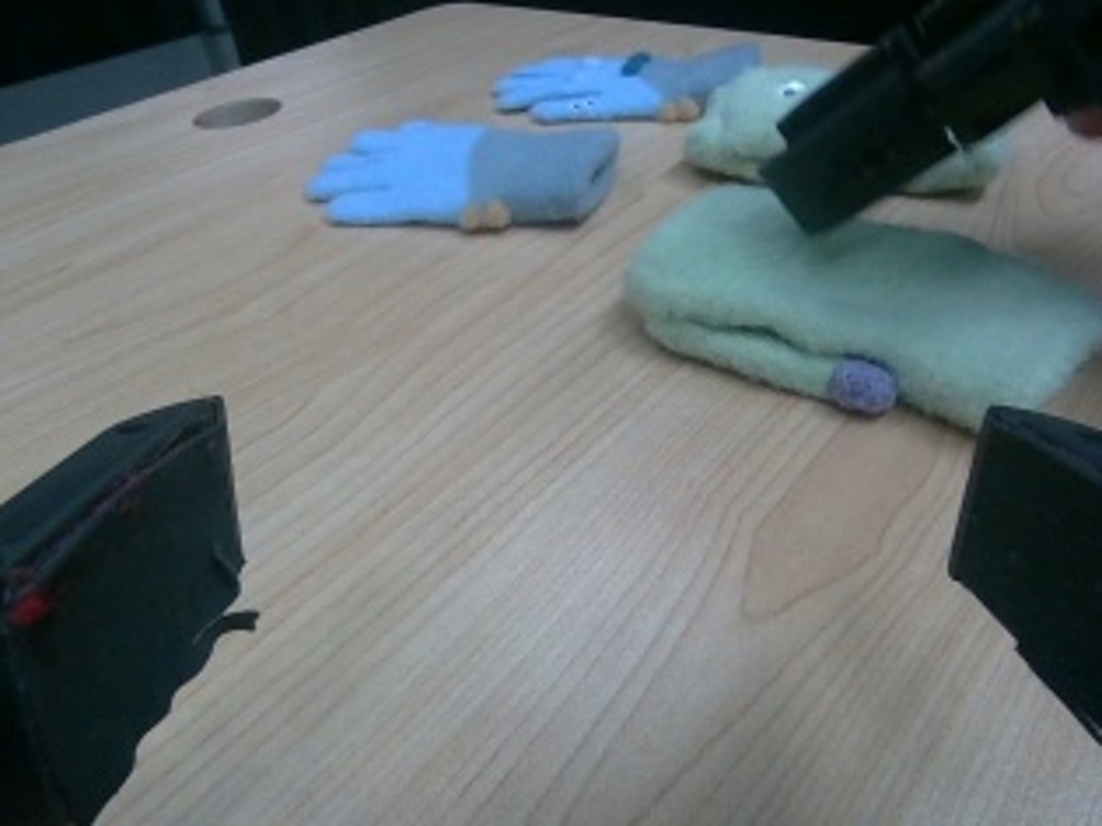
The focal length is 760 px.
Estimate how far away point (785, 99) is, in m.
0.29
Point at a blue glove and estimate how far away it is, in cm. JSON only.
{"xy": [470, 176], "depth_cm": 29.6}
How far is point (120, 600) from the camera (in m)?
0.07
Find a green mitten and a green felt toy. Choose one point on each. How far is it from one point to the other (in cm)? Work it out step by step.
Green mitten: at (851, 306), depth ~ 19.0 cm
Green felt toy: at (732, 141), depth ~ 28.1 cm
Offset across the image ~ 7.3 cm
Depth offset = 28.1 - 19.0 = 9.1 cm
Total distance = sqrt(offset across the image**2 + depth offset**2) = sqrt(7.3**2 + 9.1**2) = 11.7 cm
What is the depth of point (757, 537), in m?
0.16
